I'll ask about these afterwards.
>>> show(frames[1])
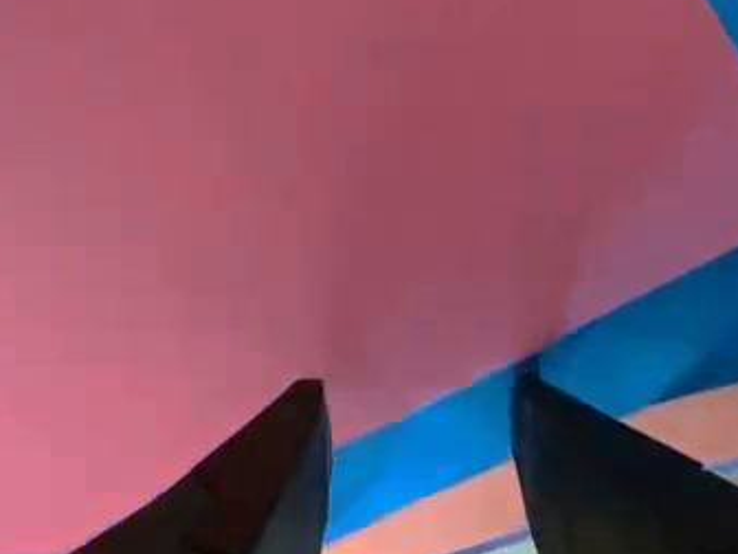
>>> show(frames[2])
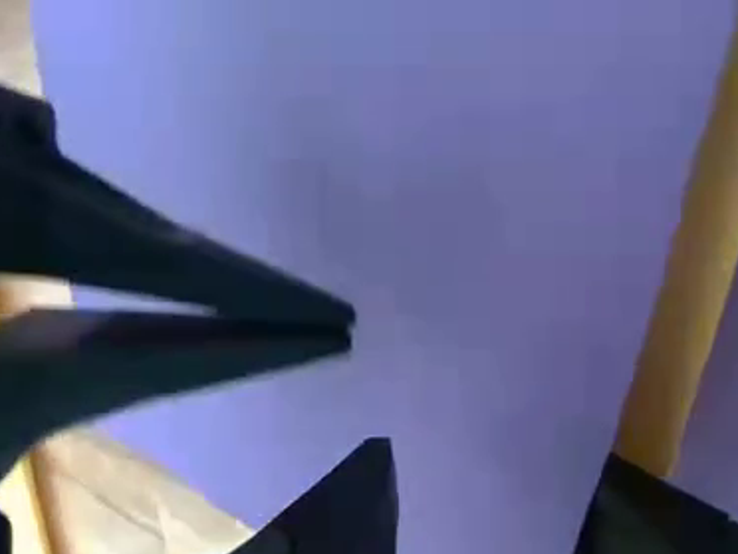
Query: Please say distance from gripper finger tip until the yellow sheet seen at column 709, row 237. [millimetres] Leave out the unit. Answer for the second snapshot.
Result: 50
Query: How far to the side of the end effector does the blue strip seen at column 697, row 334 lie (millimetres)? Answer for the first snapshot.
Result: 35 right
